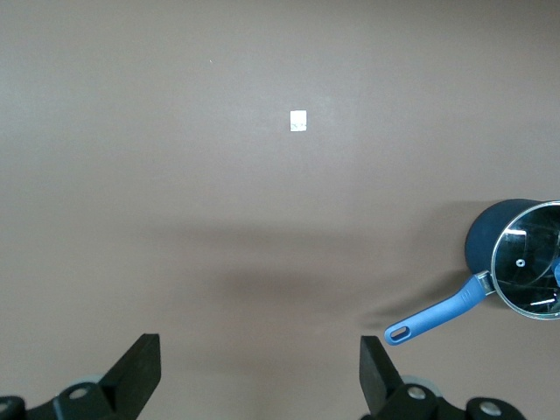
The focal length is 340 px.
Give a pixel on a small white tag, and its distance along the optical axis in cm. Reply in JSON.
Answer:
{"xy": [297, 121], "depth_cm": 52.5}

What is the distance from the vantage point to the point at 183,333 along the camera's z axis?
1.893 ft

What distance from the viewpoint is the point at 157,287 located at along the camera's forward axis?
0.565m

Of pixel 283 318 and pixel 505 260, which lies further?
pixel 283 318

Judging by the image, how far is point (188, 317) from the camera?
1.878 feet

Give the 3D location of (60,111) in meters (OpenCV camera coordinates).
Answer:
(-0.346, -0.159, 0.524)

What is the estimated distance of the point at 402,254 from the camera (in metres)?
0.556

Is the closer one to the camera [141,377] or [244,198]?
[141,377]

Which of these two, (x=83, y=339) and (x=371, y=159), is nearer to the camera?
(x=371, y=159)

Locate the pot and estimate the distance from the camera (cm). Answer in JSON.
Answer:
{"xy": [490, 246], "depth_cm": 48.7}

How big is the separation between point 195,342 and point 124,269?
17.3cm

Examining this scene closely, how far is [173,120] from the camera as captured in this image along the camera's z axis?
52.5cm

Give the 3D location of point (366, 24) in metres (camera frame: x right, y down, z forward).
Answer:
(0.125, -0.284, 0.503)

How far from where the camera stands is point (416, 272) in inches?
22.07

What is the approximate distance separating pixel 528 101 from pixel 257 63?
0.422m

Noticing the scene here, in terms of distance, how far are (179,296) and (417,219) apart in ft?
1.353

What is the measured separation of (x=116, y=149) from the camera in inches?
20.95

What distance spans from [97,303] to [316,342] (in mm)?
377

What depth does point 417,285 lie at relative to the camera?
1.850 ft
